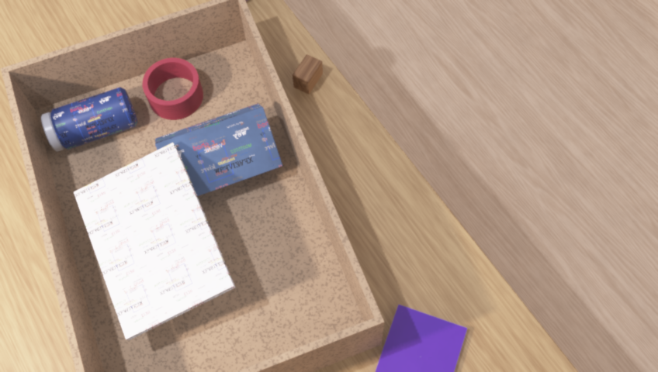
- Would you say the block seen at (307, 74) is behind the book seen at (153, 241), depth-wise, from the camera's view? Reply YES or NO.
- YES.
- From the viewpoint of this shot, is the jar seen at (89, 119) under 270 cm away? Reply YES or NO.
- YES.
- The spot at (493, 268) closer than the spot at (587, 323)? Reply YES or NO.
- YES.
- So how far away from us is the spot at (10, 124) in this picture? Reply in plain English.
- About 134 cm.
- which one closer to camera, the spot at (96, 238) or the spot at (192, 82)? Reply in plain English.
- Pretty sure it's the spot at (96, 238).
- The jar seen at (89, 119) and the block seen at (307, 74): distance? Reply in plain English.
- Looks like 36 cm.
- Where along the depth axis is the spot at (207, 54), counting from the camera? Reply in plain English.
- Approximately 139 cm.
